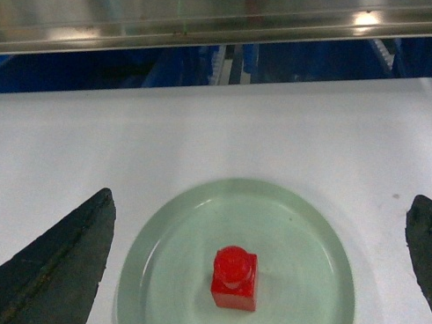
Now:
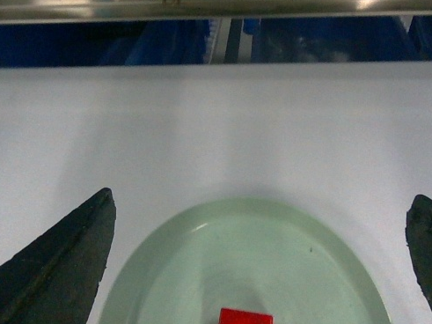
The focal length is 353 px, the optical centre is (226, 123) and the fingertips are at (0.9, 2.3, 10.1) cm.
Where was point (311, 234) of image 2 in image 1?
[291, 207]
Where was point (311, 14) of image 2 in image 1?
[296, 40]
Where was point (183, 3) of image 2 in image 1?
[189, 35]
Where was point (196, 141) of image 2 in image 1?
[201, 140]
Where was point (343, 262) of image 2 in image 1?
[316, 226]
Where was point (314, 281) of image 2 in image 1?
[293, 241]
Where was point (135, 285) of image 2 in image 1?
[149, 248]
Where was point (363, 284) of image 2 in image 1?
[332, 243]
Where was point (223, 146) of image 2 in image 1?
[222, 144]
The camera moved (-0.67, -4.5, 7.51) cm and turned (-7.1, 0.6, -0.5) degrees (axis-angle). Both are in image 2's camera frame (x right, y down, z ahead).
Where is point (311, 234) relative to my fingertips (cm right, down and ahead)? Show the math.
Same point in image 1: (291, 207)
Lens distortion: small
Without the rotation = (291, 207) rotated by (7.1, -0.6, 0.5) degrees = (285, 162)
Parallax in y = 162 - 234 = -72 px
Pixels from centre = 162 - 123 = 39 px
Depth = (focal length * move down - pixels from centre * move ahead) / parallax = (353 * (-4.5) - 39 * 7.51) / (-72) = (-1588.5 - 292.89) / (-72) = -1881.39 / (-72) = 26.1 cm
Right of the camera = (x - centre x) * depth / focal length = (311 - 226) * 26.1 / 353 = 6.3 cm
Down from the camera = (y - centre y) * depth / focal length = (234 - 123) * 26.1 / 353 = 8.2 cm
Offset = (right, down, depth) - fingertips = (6.3, 8.2, 26.1) - (0.9, 2.3, 10.1) = (5.4, 5.9, 16.0) cm
Between the fingers? no
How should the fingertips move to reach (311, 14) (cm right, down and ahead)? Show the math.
Same point in image 1: (296, 40)
Lens distortion: small
Without the rotation = (296, 40) rotated by (7.1, -0.6, 0.5) degrees = (296, -7)
Parallax in y = -7 - 14 = -21 px
Pixels from centre = -7 - 123 = -130 px
Depth = (focal length * move down - pixels from centre * move ahead) / parallax = (353 * (-4.5) - (-130) * 7.51) / (-21) = (-1588.5 - (-976.3)) / (-21) = -612.2 / (-21) = 29.2 cm
Right of the camera = (x - centre x) * depth / focal length = (311 - 226) * 29.2 / 353 = 7.0 cm
Down from the camera = (y - centre y) * depth / focal length = (14 - 123) * 29.2 / 353 = -9.0 cm
Offset = (right, down, depth) - fingertips = (7.0, -9.0, 29.2) - (0.9, 2.3, 10.1) = (6.1, -11.3, 19.1) cm
Between the fingers? no
